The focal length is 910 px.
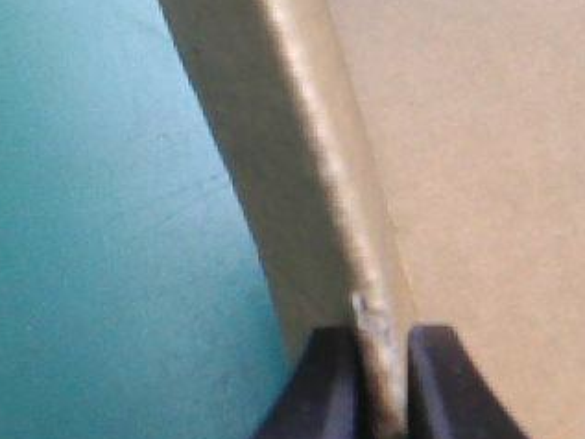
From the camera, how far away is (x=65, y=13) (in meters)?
0.396

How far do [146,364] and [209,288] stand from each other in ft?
0.118

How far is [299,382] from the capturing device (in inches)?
3.98

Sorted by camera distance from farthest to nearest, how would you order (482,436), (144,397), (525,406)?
(144,397), (525,406), (482,436)

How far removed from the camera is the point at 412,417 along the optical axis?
0.337 feet

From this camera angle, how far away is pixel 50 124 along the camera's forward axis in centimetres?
38.3

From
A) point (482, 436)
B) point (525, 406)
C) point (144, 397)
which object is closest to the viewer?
point (482, 436)

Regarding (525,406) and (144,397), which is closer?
(525,406)

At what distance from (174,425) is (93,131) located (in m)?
0.122

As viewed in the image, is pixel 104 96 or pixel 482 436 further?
pixel 104 96

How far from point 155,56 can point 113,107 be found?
0.095ft

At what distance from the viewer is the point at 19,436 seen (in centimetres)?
35.1

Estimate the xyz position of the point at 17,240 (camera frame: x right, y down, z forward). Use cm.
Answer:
(-10.6, 0.8, 37.0)

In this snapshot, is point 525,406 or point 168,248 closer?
point 525,406

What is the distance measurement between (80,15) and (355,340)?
317mm

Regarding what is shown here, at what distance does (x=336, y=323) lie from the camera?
0.412ft

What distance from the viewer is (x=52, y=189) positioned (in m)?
0.375

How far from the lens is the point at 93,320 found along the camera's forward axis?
361 millimetres

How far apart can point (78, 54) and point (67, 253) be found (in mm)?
86

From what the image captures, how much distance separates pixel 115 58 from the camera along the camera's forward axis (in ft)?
1.283

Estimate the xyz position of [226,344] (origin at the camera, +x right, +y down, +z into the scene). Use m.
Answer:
(-0.025, 0.048, 0.359)

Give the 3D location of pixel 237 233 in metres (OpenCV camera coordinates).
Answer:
(-0.022, 0.005, 0.371)

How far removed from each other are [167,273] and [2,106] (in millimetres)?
98
